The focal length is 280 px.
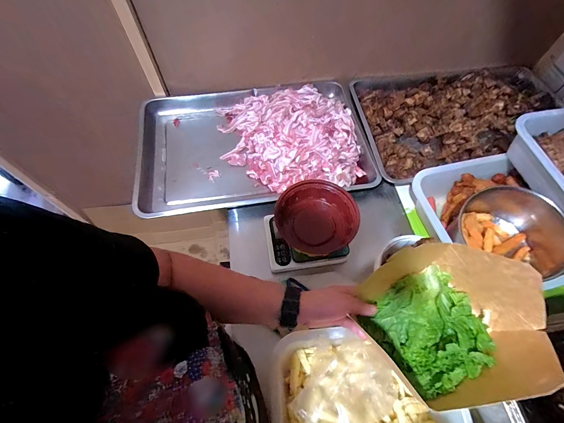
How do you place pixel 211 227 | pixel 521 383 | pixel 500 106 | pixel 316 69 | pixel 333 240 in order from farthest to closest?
1. pixel 316 69
2. pixel 500 106
3. pixel 211 227
4. pixel 333 240
5. pixel 521 383

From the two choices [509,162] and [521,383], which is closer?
[521,383]

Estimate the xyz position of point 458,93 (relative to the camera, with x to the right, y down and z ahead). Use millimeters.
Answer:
(521, -348, 832)

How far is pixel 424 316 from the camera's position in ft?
1.391

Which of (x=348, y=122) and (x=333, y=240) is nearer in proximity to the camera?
(x=333, y=240)

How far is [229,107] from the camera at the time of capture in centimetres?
84.0

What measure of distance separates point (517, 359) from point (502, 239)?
32.6 centimetres

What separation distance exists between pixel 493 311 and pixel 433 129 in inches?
21.94

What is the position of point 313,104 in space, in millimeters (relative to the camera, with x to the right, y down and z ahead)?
(87, -296, 781)

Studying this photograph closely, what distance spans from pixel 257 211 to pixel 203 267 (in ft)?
1.033

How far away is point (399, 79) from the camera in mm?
878

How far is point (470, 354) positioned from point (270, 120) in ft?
2.131

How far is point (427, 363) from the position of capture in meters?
0.386

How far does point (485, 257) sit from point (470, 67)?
82.2cm

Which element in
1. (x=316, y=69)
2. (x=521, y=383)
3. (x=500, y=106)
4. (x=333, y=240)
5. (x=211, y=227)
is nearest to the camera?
(x=521, y=383)

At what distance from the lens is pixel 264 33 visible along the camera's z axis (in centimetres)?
81.3

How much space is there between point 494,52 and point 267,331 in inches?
40.85

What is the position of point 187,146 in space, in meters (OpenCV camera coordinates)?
(-0.270, -0.185, 0.806)

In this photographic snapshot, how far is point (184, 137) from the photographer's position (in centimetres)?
82.8

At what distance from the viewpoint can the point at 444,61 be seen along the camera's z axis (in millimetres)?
892

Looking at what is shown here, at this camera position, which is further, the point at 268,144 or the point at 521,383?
the point at 268,144

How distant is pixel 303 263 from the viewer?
23.83 inches

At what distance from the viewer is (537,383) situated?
0.903ft
